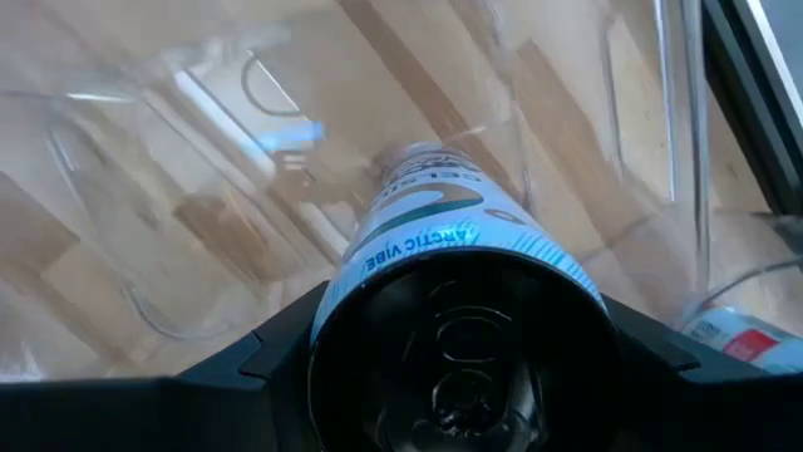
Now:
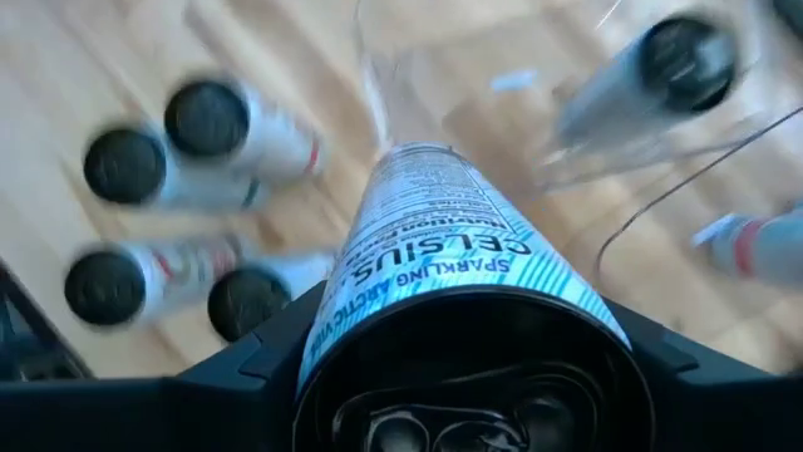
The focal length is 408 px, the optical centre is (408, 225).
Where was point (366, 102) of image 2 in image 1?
[26, 179]
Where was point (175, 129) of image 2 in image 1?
out of view
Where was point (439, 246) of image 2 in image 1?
moved
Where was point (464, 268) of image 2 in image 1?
moved
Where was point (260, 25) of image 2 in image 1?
out of view
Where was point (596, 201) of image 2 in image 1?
hidden
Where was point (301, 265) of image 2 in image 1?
out of view
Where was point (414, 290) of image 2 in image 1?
moved
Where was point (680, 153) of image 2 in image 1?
hidden
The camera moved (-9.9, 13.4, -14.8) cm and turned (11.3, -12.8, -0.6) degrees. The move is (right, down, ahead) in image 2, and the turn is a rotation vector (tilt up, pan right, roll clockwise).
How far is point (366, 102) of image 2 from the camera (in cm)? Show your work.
Match in image 1: (26, 179)
Lens distortion: small
Without the rotation = (26, 179) rotated by (-11.3, 12.8, 0.6) degrees = (170, 258)
Parallax in x = 170 - 366 = -196 px
Pixels from centre = 170 - 408 = -238 px
Depth = (focal length · move right - pixels from centre · move ahead) / parallax = (408 · (-9.9) - (-238) · (-14.8)) / (-196) = (-4039.2 - 3522.4) / (-196) = -7561.6 / (-196) = 38.6 cm
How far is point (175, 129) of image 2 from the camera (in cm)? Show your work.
Match in image 1: out of view, so can't triangulate
Depth by eye ≈ 23.9 cm
